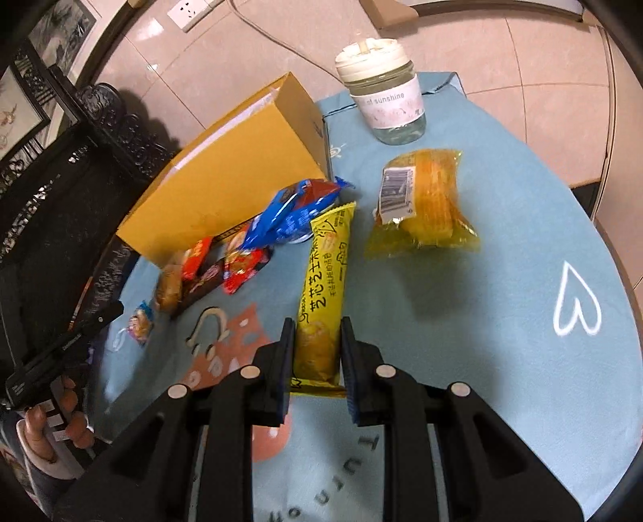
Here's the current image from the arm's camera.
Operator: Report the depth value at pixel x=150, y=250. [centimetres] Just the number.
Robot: 32.7
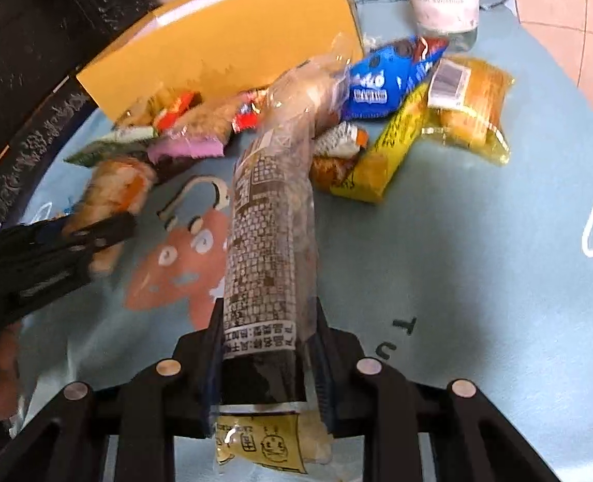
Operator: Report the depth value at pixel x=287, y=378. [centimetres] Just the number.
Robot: 8.7
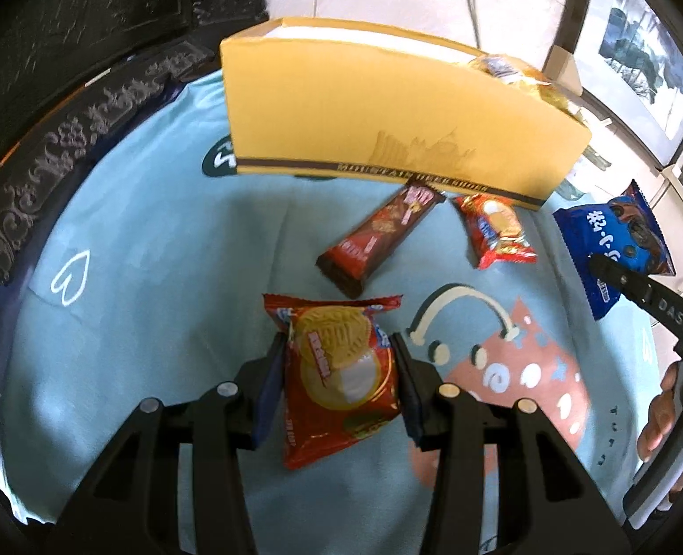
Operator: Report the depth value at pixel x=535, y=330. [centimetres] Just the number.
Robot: 16.4
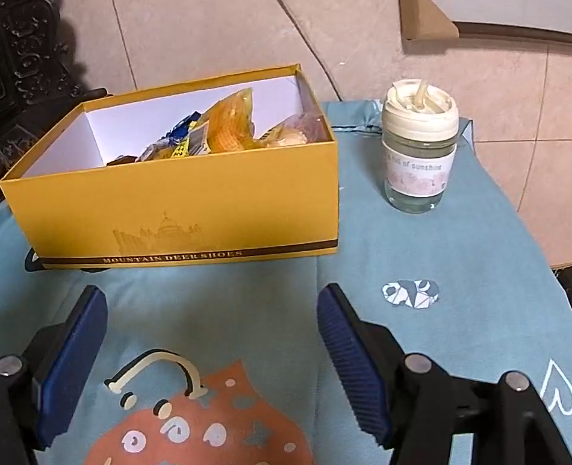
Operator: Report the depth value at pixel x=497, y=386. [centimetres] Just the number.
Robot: 7.6
